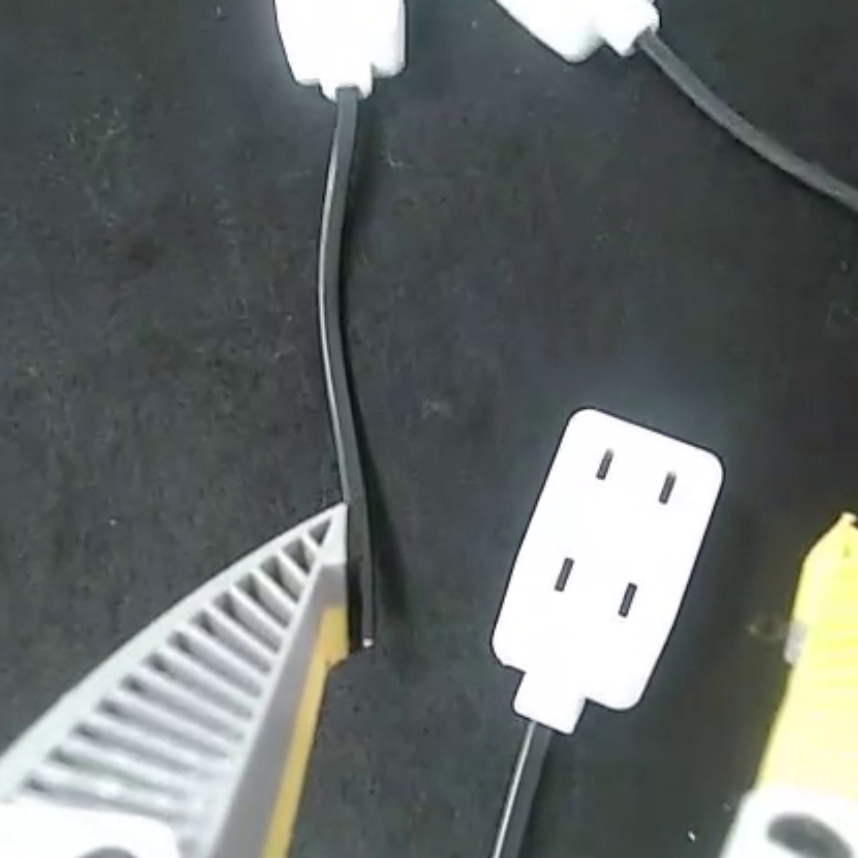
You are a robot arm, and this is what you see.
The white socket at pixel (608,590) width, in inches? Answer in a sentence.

For the white socket at pixel (608,590), the width is 1.1 in.

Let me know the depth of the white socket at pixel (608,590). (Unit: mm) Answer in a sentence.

From the lens, the white socket at pixel (608,590) is about 164 mm away.

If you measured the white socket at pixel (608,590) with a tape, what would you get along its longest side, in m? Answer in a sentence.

Taking its longest dimension, the white socket at pixel (608,590) measures about 0.056 m.

